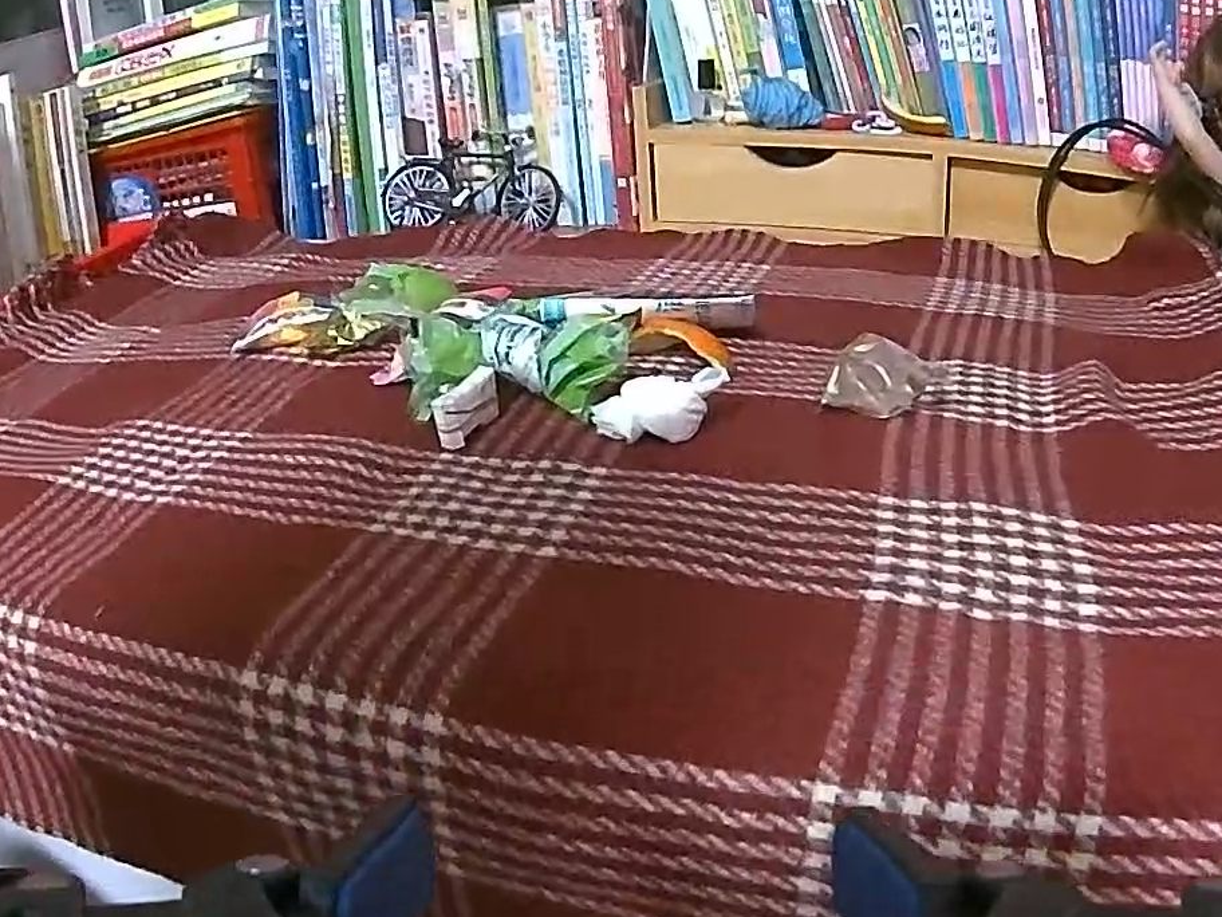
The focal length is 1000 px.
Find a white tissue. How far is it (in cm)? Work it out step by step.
Pixel: (665, 409)
Opposite edges: (590, 420), (705, 401)
Size in the image = √((705 − 590)² + (420 − 401)²) = 117 px
Real size ≈ 5.5 cm
Distance from the camera = focal length × real size / size in the image = 1000 × 5.5 / 117 = 47.0 cm
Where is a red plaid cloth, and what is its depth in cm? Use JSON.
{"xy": [181, 602], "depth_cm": 37.8}
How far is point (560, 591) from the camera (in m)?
0.367
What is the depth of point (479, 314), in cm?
51.3
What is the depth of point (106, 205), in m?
0.917
